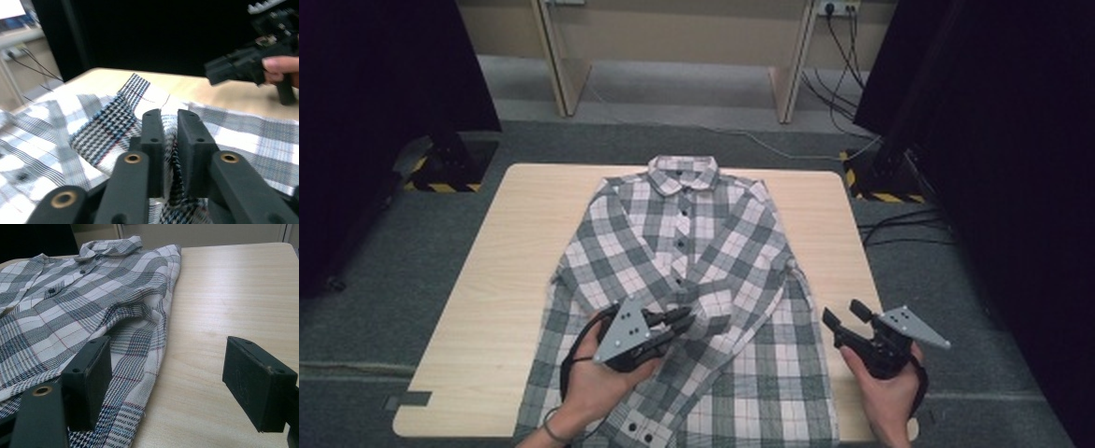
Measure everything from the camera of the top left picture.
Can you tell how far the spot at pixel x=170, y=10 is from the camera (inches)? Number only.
44.1
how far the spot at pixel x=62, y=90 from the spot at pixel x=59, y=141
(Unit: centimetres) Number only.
25.3
